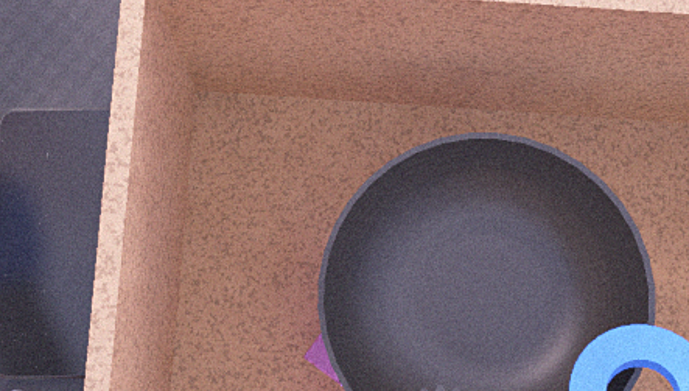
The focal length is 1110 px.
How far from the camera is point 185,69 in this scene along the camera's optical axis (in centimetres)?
61.6

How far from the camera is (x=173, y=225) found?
1.996 ft

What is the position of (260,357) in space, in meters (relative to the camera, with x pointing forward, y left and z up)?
(0.656, 0.050, -0.095)

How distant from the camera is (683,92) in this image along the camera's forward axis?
0.605 metres

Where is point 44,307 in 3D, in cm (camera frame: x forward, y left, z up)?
(65.0, 17.7, -6.6)

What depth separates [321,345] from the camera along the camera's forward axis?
23.99 inches

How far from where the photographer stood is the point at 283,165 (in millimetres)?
671

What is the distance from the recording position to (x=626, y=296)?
53.9 centimetres

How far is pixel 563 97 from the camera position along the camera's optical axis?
0.633 metres

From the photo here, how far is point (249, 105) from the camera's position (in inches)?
26.55

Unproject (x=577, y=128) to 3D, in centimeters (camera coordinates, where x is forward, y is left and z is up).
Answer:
(68.0, -14.2, 4.1)

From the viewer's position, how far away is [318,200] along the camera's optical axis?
66.9 centimetres
